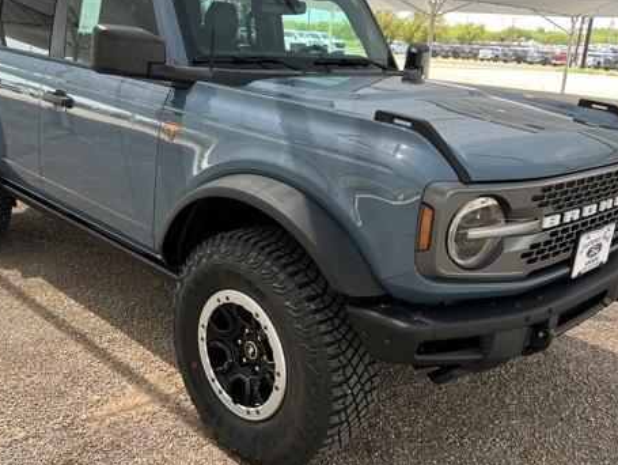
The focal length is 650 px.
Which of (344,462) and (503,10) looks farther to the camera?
(503,10)

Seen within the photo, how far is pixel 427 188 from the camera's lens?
1.92 meters

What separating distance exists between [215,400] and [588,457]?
1503 millimetres

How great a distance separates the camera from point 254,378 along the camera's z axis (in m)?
2.39

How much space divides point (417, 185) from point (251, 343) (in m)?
0.86

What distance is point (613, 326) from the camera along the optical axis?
3.99 metres

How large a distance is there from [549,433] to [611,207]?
3.27ft

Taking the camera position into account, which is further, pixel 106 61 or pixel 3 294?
pixel 3 294

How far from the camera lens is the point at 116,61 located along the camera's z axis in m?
2.27

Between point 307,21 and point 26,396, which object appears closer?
point 26,396

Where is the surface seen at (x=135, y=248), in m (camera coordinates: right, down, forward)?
(-0.81, 0.07, 3.00)

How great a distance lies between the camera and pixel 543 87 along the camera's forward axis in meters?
24.9

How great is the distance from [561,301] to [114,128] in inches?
76.4

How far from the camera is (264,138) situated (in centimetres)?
228

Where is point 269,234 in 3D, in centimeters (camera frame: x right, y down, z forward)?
(-14, 1, 231)

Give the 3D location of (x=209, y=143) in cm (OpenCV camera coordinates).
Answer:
(-38, -34, 245)

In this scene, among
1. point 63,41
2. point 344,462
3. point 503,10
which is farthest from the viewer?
point 503,10

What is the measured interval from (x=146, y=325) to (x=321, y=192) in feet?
5.63

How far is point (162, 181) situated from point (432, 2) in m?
16.8

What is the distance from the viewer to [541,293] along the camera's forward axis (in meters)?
2.26

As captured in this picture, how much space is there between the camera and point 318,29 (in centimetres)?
336

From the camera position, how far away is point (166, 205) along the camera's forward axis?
2.67 meters

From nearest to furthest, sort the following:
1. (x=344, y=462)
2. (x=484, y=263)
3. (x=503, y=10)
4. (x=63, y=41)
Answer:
(x=484, y=263) < (x=344, y=462) < (x=63, y=41) < (x=503, y=10)
